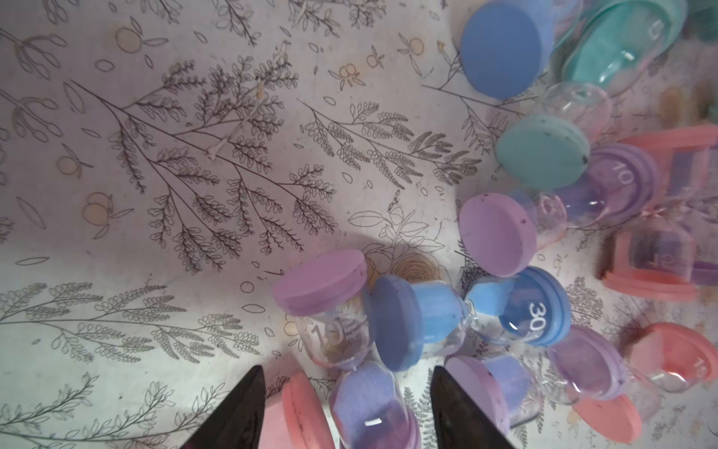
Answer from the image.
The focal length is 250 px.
How far is it from the blue hourglass seen at 435,306 over to the purple hourglass seen at 369,408? Use cm. Leave out the unit. Answer: 5.4
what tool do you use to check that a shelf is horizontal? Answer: a spirit level
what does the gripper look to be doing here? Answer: picking up or sorting small sand timers
Tell me how far into the scene the purple hourglass seen at 369,408 sits, measured from the camera. Use cm. Leave out the unit. Answer: 11.8
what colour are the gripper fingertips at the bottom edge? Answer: black
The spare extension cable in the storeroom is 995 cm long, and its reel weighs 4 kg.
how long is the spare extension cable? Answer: The spare extension cable is 995 cm long.
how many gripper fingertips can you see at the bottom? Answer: two
